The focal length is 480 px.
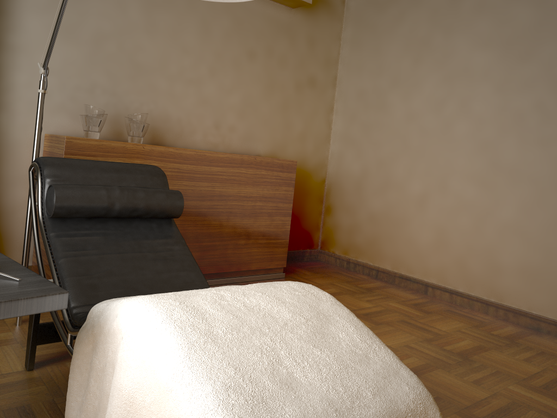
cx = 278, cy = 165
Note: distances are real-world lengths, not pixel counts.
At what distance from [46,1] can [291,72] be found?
1.96 meters

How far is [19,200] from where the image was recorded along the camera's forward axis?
2.84 metres

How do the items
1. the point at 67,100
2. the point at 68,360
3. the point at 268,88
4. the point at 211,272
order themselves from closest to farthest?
the point at 68,360
the point at 67,100
the point at 211,272
the point at 268,88

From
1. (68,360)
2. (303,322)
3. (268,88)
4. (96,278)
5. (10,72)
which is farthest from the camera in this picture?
(268,88)

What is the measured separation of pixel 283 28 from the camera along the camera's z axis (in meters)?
4.01

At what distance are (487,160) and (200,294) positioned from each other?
8.68ft

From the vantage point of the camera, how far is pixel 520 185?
124 inches

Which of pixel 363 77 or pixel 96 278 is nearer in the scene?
pixel 96 278

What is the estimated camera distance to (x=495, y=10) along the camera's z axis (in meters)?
3.35

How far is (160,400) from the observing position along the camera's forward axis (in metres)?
1.01

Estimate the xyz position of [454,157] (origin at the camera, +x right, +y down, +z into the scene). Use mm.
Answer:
(1286, -64, 3511)

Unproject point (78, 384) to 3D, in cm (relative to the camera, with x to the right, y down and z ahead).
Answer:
(-56, 61, 134)

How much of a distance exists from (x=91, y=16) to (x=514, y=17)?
278 centimetres

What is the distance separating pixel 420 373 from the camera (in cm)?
217

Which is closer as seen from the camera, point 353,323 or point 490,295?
point 353,323

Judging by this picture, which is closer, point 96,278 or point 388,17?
point 96,278

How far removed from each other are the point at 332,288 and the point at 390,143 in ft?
4.22

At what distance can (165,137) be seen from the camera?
11.2ft

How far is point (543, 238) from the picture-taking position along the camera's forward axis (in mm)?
3011

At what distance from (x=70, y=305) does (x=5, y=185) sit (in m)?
1.52

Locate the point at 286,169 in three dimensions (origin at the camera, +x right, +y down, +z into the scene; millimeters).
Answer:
(59, 28, 3569)

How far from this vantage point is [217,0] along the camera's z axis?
1.66 metres

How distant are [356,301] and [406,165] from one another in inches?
47.5
